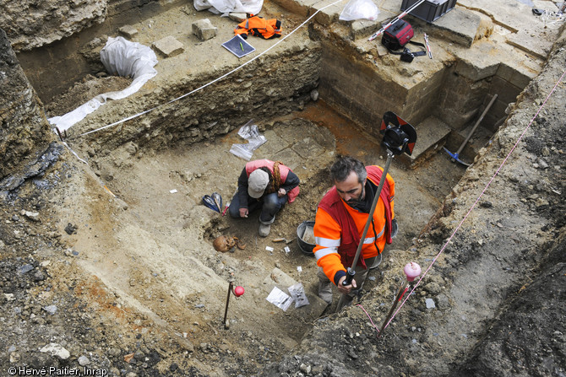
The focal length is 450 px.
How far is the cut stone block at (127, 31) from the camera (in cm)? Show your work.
Endpoints: (118, 31), (138, 31)
True span ≈ 29.6 cm
Span in pixels = 138 - 118 = 20 px
Distance from the camera = focal length * true span / span in pixels = 450 * 29.6 / 20 = 666.0 cm
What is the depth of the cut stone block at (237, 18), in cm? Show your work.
Endpoints: (228, 16), (247, 18)
True span ≈ 29.5 cm
Span in pixels = sqrt((247 - 228)^2 + (18 - 16)^2) = 19 px
Distance from the camera = focal length * true span / span in pixels = 450 * 29.5 / 19 = 698.7 cm
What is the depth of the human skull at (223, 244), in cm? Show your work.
Endpoints: (212, 243), (236, 243)
True span ≈ 30.3 cm
Span in pixels = 236 - 212 = 24 px
Distance from the camera = focal length * true span / span in pixels = 450 * 30.3 / 24 = 568.1 cm
